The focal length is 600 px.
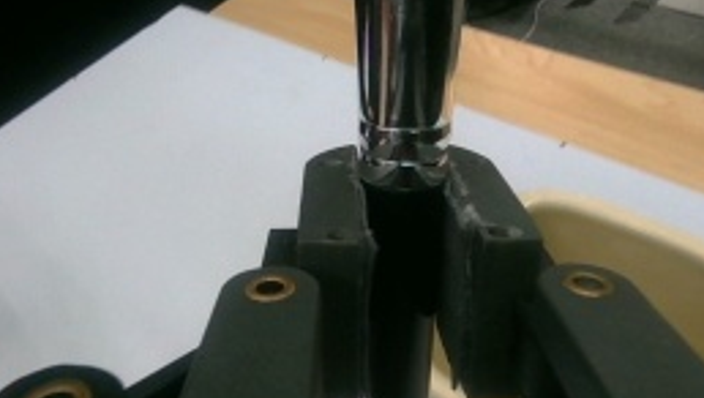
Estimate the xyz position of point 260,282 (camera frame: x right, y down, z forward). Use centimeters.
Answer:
(-1.2, 1.1, 7.7)

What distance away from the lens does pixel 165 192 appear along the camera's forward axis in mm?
401

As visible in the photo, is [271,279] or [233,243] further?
[233,243]

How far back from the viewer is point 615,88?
1.327ft

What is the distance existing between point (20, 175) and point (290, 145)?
21.4 cm

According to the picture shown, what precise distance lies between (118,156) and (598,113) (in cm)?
34.0

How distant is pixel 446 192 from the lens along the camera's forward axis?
0.096 m

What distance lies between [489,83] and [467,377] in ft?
1.232

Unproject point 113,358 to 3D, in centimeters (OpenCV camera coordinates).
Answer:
(-13.0, 8.7, 31.9)

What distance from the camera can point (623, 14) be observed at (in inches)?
59.31

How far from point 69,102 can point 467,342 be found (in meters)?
0.500

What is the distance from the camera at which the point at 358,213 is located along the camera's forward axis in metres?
0.087

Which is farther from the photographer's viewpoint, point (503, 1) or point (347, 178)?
point (503, 1)

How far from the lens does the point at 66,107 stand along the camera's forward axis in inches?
19.52

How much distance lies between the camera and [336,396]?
84mm

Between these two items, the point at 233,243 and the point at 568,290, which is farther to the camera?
the point at 233,243

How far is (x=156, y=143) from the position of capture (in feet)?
1.441

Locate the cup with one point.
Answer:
(658, 284)

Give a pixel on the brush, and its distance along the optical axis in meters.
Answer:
(407, 12), 0.084 meters
